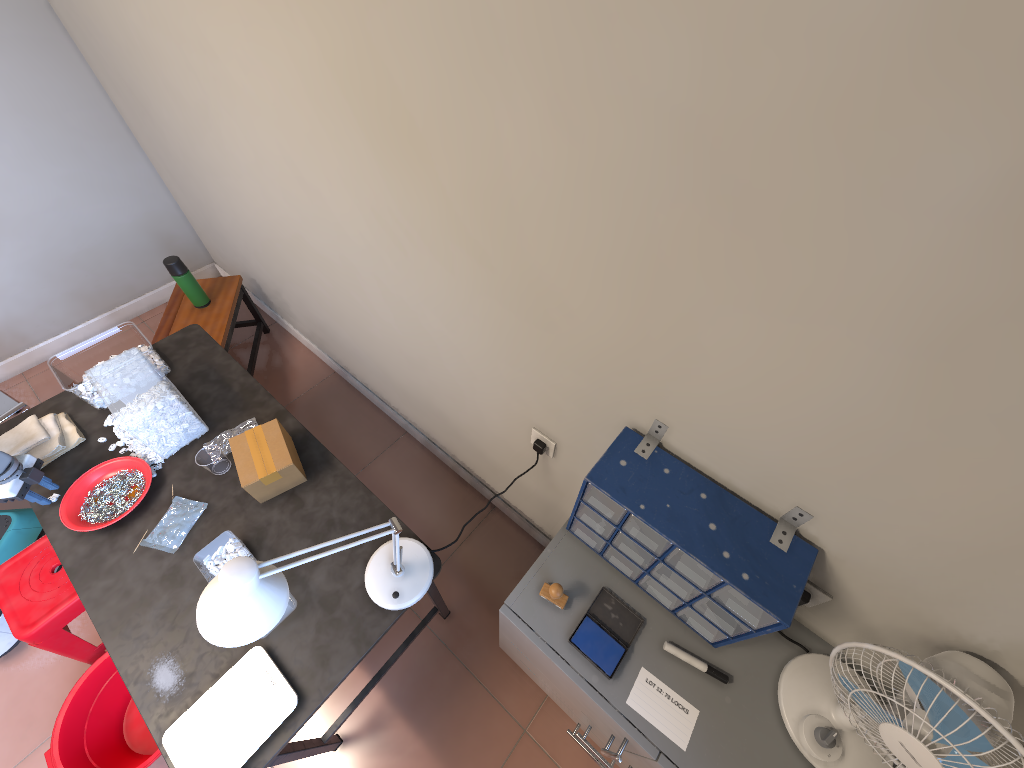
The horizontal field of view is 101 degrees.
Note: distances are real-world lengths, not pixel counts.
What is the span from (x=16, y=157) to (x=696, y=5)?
2.945 metres

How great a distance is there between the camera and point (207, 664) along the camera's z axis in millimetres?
944

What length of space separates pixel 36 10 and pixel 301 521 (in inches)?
97.42

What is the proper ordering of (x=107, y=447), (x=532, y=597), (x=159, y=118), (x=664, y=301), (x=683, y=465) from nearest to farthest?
1. (x=664, y=301)
2. (x=683, y=465)
3. (x=532, y=597)
4. (x=107, y=447)
5. (x=159, y=118)

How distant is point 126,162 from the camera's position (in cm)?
221.7

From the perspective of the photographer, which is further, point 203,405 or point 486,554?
point 486,554

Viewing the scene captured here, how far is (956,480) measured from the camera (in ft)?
1.777

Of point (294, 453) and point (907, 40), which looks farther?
point (294, 453)

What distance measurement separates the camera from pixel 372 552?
3.605 ft

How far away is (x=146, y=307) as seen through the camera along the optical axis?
8.613 ft

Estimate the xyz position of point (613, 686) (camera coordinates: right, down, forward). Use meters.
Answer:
(0.210, 0.626, 0.871)

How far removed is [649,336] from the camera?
0.732 m

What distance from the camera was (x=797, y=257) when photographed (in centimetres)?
50.5

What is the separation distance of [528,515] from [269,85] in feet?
5.280

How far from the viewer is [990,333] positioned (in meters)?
0.431

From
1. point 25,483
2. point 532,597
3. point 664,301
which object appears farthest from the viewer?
point 25,483

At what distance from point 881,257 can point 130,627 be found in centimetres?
156.2

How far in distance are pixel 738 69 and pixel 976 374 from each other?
417mm

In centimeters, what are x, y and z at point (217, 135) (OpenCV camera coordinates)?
(-101.6, -85.7, 145.3)

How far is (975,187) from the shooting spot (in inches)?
14.85

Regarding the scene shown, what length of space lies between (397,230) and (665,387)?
0.749 meters

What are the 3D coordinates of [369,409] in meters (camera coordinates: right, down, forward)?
(-0.755, 0.135, 2.231)

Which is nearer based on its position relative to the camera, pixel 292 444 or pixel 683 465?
pixel 683 465
